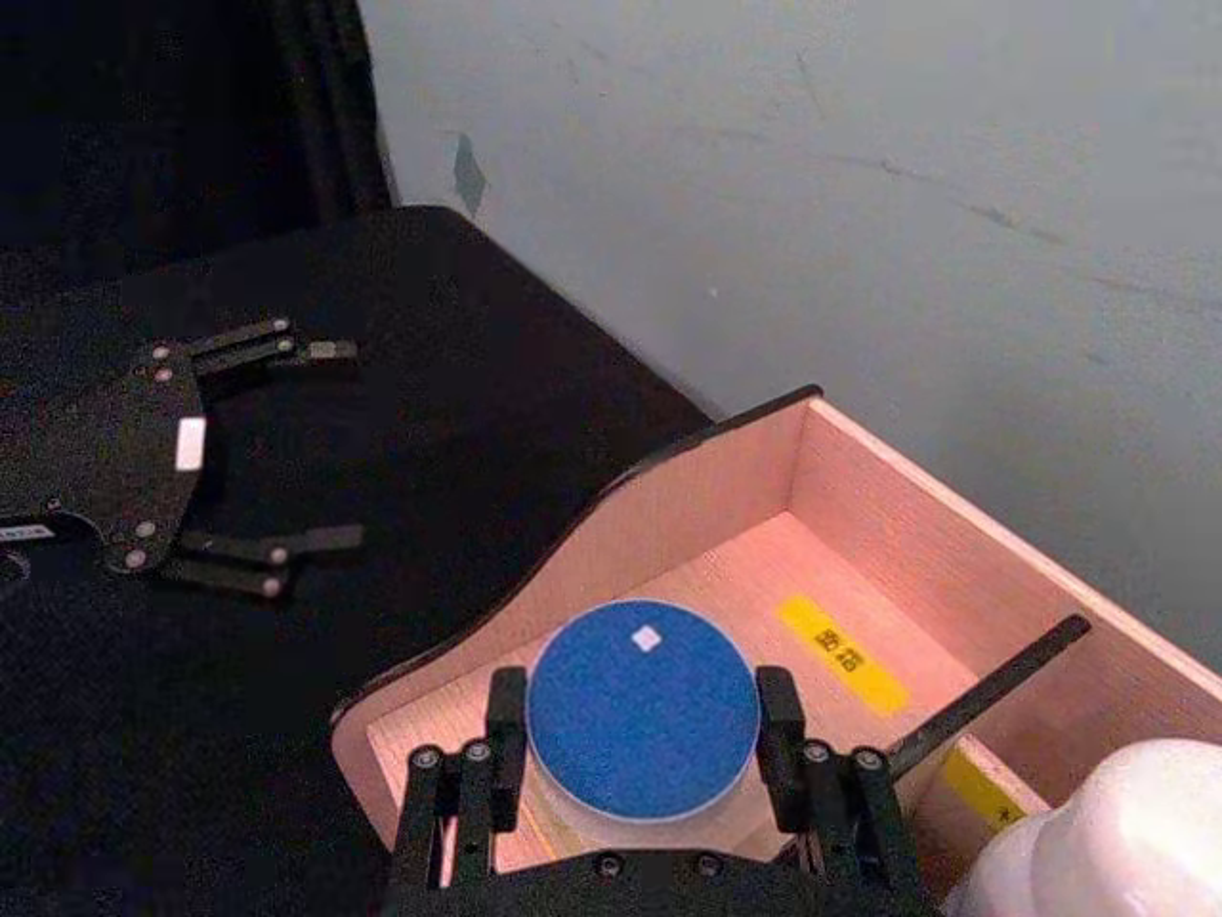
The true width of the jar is 4.6 centimetres.
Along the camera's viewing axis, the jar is 15.2 centimetres out.
